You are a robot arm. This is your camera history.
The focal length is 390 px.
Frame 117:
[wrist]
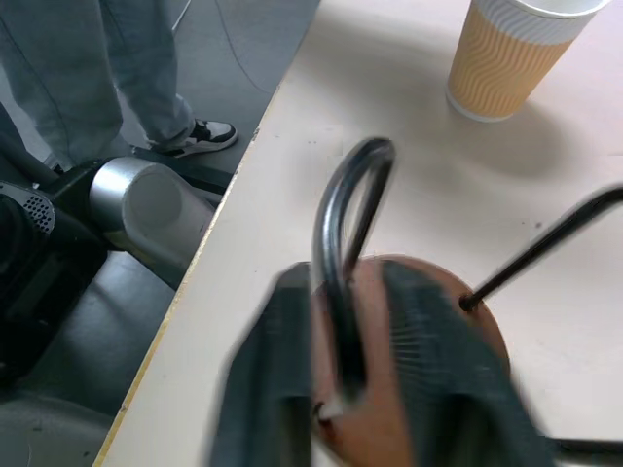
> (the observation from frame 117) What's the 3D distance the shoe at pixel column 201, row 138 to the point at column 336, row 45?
Just about 0.813m.
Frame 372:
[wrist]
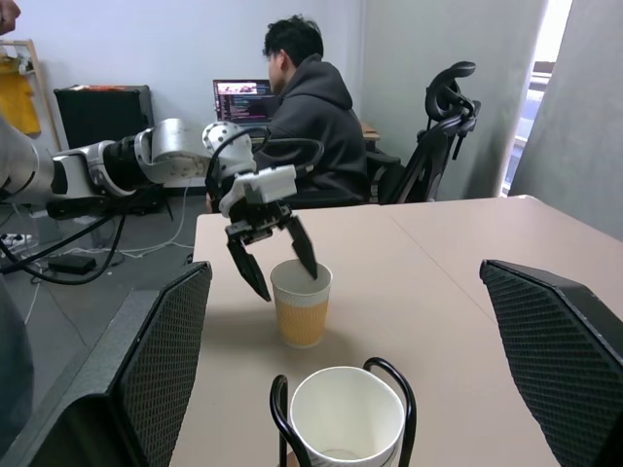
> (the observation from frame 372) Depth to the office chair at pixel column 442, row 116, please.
Approximately 1.042m.
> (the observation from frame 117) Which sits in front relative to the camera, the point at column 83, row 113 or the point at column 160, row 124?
It's the point at column 83, row 113.
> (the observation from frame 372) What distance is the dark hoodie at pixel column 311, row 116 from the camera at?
1.184m, roughly.
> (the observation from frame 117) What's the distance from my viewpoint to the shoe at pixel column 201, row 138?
The shoe at pixel column 201, row 138 sits about 1.047m away.
